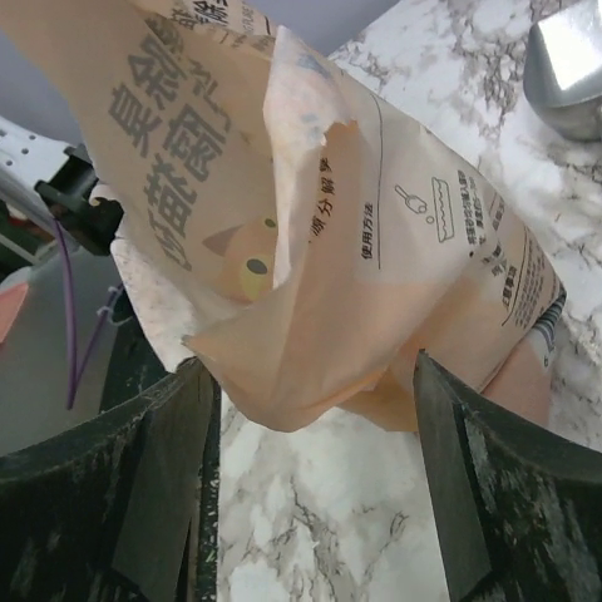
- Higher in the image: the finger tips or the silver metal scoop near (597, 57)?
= the silver metal scoop near (597, 57)
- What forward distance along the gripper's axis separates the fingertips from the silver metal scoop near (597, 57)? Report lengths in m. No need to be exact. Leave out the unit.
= 0.27
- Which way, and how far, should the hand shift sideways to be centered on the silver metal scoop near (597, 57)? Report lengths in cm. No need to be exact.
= 20 to the right
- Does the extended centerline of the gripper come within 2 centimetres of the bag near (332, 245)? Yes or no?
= no
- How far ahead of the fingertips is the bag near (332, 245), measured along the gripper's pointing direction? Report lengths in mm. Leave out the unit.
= 18
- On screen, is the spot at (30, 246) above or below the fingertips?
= above
